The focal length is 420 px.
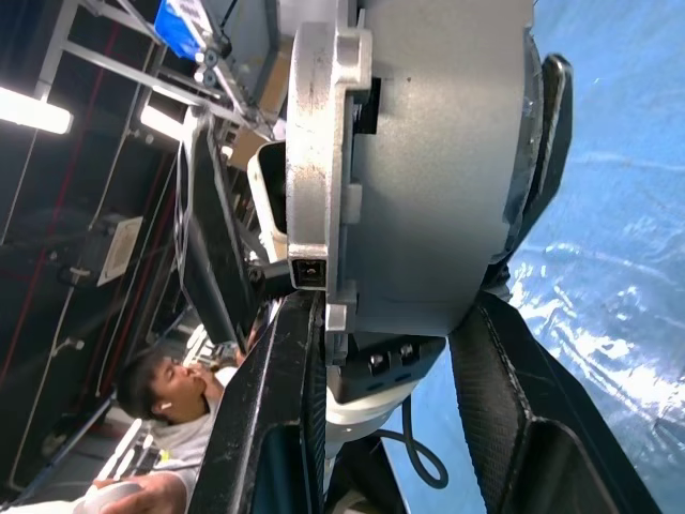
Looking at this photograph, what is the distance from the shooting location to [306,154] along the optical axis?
2.66 inches

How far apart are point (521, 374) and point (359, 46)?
2.16 inches

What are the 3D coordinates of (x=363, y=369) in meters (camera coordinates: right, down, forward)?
(0.008, 0.035, 0.136)

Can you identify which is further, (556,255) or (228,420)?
(556,255)

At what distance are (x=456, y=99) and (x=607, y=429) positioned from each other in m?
0.053

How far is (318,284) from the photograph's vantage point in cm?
7.8

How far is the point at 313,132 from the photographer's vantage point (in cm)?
6.7

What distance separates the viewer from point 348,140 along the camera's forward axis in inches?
2.50

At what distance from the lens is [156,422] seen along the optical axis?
48.01 inches

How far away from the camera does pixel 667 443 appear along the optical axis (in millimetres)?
178

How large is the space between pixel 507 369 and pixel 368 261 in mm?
28

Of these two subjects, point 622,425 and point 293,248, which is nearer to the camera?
point 293,248

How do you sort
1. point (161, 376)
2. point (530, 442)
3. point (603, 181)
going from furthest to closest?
1. point (161, 376)
2. point (603, 181)
3. point (530, 442)

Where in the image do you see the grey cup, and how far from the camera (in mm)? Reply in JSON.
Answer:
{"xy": [440, 161], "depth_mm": 67}

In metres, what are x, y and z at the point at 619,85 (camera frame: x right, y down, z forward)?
(0.197, -0.124, 0.294)

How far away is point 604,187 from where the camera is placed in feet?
0.877

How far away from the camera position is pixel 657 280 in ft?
0.684

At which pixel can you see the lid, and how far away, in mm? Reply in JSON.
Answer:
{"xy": [316, 161], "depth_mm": 67}

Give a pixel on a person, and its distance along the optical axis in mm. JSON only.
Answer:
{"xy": [171, 418], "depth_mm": 1200}
